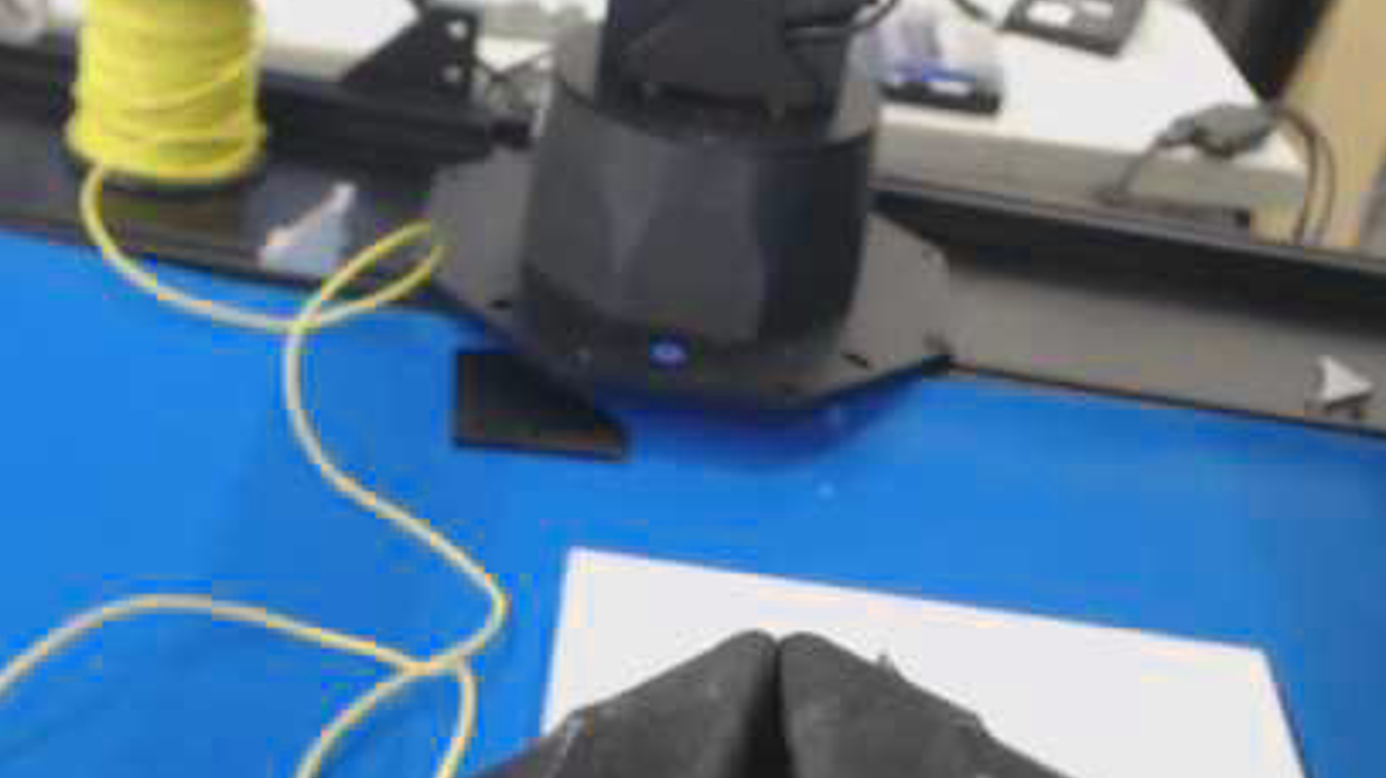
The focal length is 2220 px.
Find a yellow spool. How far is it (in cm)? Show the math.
Pixel: (172, 49)
Edges: (76, 51), (256, 57)
Size in pixels = √((256 − 76)² + (57 − 51)²) = 180 px
Actual size ≈ 6.5 cm
Depth = focal length × actual size / size in pixels = 2220 × 6.5 / 180 = 80.2 cm
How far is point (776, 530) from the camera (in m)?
0.70
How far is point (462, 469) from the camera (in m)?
0.70
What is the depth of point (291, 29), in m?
1.03
